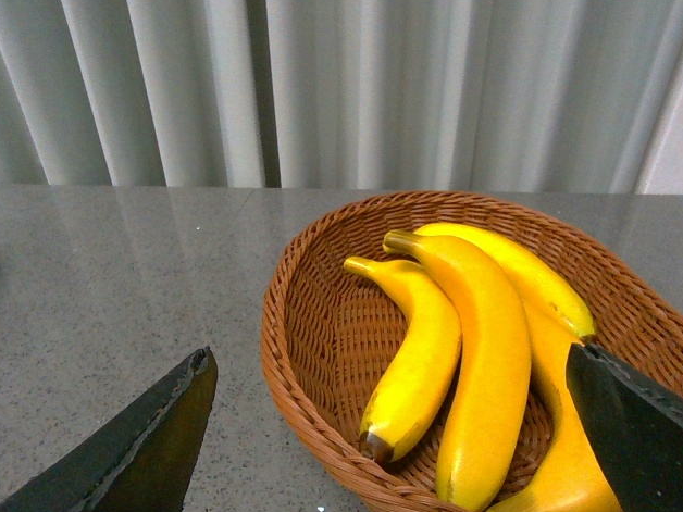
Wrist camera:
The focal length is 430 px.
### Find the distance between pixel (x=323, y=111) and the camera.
Around 0.623 meters.

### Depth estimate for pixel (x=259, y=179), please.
Around 0.646 meters.

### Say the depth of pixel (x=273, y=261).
Around 0.451 meters.

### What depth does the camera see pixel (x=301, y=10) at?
Around 0.541 meters.

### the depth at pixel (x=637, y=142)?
Around 0.592 meters.

